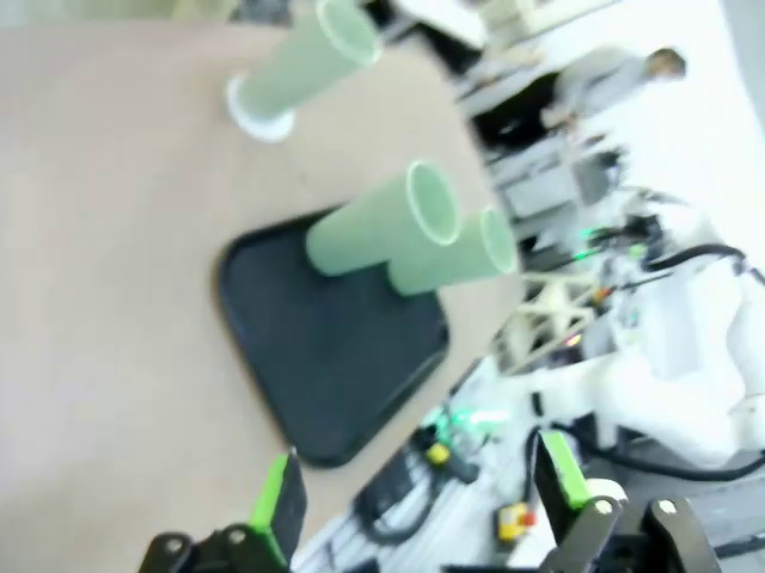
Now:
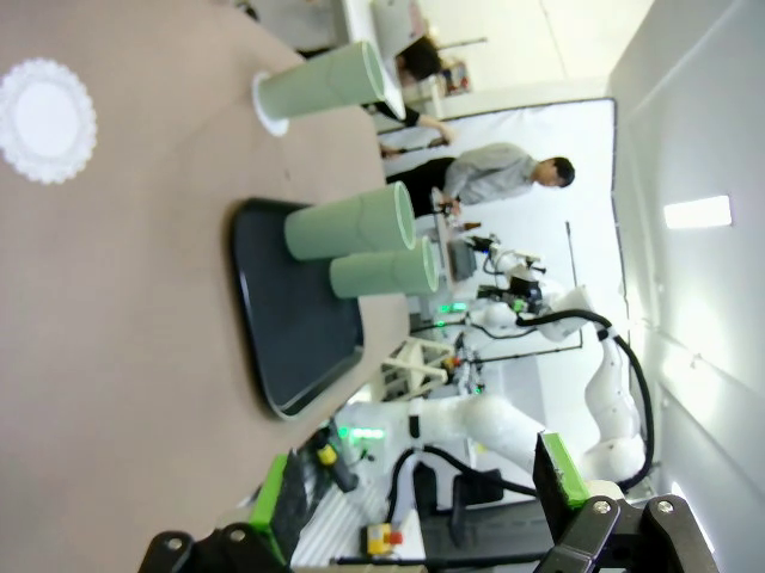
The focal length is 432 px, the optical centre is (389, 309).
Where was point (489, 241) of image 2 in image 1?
[615, 155]
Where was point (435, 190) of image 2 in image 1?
[544, 112]
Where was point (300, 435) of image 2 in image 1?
[367, 469]
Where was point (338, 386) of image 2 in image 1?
[419, 397]
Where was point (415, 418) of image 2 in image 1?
[537, 395]
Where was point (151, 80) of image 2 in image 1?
[72, 165]
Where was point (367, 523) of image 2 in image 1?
[501, 504]
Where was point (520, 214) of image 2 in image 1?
[643, 119]
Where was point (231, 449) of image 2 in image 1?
hidden
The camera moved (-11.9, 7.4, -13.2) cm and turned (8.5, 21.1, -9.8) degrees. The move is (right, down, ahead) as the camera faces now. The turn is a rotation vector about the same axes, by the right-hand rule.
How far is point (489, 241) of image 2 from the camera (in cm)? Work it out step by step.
Same point in image 1: (615, 155)
Lens distortion: too large to triangulate
Estimated depth ≈ 257.9 cm
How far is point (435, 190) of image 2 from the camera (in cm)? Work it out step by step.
Same point in image 1: (544, 112)
Lens distortion: too large to triangulate
Estimated depth ≈ 231.9 cm
